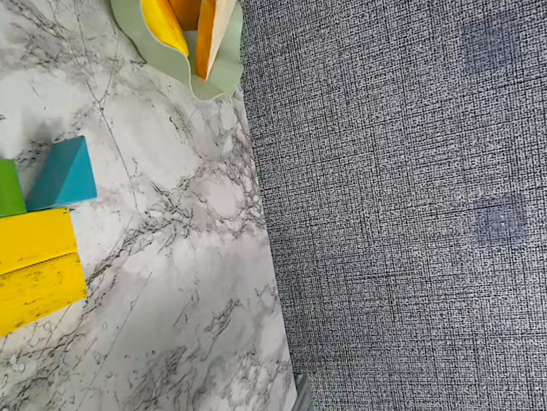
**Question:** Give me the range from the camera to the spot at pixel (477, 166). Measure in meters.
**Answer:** 0.629m

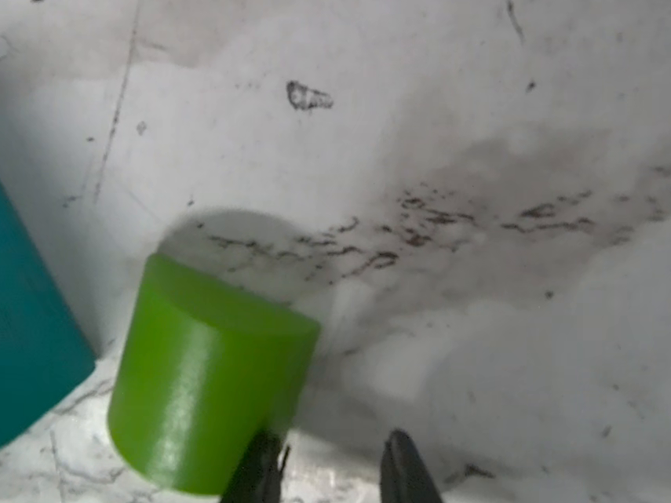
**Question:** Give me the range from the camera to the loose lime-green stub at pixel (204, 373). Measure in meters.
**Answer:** 0.090m

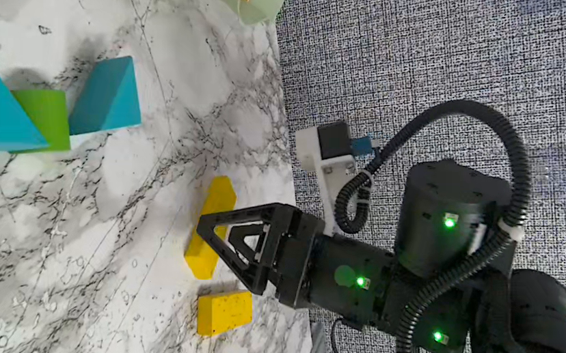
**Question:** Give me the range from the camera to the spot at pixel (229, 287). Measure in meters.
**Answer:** 0.455m

